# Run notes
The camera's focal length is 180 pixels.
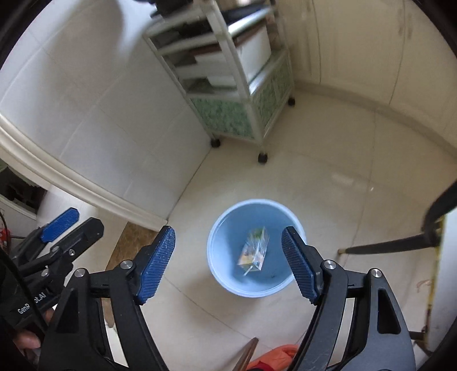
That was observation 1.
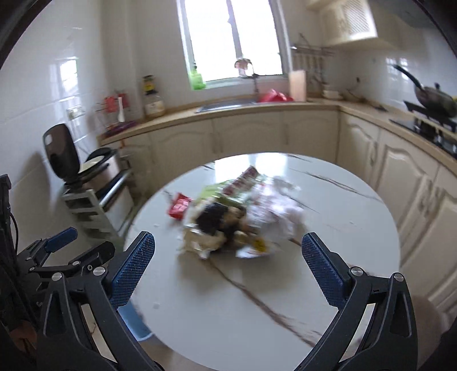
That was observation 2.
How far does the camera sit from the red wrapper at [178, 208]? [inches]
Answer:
Approximately 14.7in
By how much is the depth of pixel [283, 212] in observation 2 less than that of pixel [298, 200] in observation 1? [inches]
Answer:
17.2in
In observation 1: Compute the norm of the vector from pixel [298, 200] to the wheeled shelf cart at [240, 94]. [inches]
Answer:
Approximately 18.9in
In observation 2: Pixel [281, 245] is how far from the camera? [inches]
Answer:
Approximately 10.5in
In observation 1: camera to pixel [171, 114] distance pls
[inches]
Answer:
Approximately 26.2in
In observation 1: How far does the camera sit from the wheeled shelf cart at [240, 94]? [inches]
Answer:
Approximately 21.4in
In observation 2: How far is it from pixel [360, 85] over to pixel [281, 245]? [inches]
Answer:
Approximately 74.9in
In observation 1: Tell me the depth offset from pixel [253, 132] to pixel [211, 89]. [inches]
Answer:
Approximately -4.3in
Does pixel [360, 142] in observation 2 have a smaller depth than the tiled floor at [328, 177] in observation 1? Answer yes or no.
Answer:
No
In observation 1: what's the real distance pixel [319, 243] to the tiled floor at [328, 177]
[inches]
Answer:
Approximately 11.5in
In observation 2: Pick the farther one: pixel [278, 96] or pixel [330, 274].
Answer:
Pixel [278, 96]
